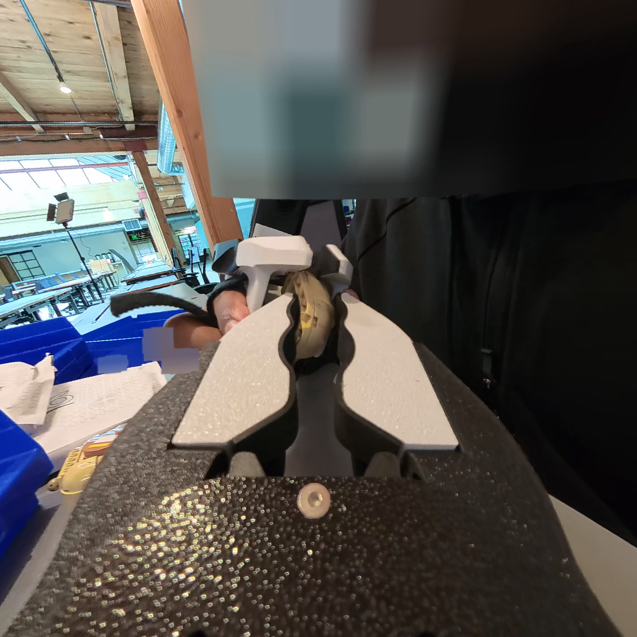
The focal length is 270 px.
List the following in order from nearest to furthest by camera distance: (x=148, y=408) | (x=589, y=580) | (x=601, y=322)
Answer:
(x=148, y=408) < (x=589, y=580) < (x=601, y=322)

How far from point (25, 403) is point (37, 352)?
0.330m

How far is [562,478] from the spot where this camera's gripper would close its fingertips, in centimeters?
21.5

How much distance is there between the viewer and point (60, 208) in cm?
291.4

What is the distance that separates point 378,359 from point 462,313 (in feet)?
0.632

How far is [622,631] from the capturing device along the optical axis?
0.118 meters

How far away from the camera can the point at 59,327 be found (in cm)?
53.3

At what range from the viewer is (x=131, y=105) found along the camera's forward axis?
4348 mm

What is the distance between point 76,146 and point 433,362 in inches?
258.05

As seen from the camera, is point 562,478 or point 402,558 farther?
point 562,478

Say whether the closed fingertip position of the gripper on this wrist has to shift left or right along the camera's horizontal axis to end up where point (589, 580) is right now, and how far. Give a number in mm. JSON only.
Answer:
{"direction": "right", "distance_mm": 137}

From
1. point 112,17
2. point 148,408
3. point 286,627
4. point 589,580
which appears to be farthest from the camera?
point 112,17

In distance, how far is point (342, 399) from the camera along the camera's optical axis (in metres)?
0.073

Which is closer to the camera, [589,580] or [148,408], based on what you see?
[148,408]

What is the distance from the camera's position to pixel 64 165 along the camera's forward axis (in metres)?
4.819

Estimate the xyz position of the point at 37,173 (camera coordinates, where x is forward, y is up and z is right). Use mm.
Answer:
(4730, 2569, -4965)

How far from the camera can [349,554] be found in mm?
43

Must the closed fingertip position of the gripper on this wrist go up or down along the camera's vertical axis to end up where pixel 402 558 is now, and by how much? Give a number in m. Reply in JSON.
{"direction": "down", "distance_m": 0.049}

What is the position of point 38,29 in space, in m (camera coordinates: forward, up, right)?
(2.740, 2.961, -2.866)

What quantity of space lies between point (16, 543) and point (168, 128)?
491.5cm

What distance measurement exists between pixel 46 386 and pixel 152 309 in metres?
1.112

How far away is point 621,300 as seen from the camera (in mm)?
156

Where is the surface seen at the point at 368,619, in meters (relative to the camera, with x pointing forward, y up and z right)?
(0.037, -0.042, 0.007)

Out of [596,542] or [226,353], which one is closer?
[226,353]

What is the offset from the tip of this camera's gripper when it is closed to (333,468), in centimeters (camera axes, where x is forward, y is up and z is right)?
(8.0, -13.6, 1.3)

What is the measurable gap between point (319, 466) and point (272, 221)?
21.6 centimetres

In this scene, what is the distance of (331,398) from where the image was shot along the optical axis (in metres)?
0.310
